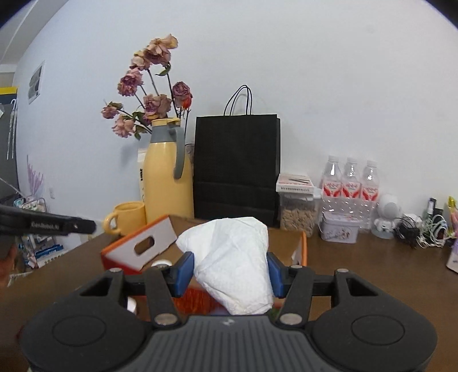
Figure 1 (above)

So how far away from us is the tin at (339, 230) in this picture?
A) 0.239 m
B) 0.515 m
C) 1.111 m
B
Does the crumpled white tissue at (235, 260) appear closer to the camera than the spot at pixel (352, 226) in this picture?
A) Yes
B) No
A
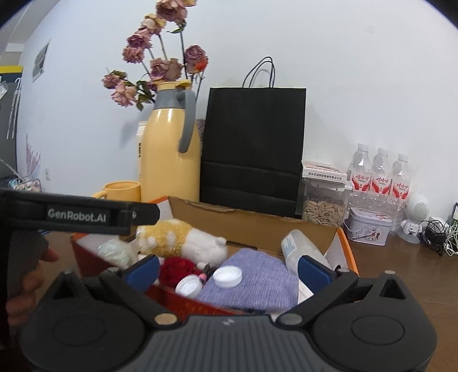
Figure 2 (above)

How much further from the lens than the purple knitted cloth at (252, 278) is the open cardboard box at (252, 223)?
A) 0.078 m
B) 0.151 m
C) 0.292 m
B
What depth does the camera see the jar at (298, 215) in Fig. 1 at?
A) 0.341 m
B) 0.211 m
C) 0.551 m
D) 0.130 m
C
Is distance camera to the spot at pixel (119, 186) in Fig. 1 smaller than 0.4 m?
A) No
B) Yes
A
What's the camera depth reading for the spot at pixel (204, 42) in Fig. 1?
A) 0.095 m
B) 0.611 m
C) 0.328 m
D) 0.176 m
B
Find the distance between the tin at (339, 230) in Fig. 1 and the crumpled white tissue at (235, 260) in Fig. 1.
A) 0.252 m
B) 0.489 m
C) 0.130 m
B
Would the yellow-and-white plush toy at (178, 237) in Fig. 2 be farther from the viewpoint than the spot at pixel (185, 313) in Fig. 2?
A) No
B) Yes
B
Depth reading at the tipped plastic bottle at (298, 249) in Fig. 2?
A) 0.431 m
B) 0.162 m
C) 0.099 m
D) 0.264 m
D
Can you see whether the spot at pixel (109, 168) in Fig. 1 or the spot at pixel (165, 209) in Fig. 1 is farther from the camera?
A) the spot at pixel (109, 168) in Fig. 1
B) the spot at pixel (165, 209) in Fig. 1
A
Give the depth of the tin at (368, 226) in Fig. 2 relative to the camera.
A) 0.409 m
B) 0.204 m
A
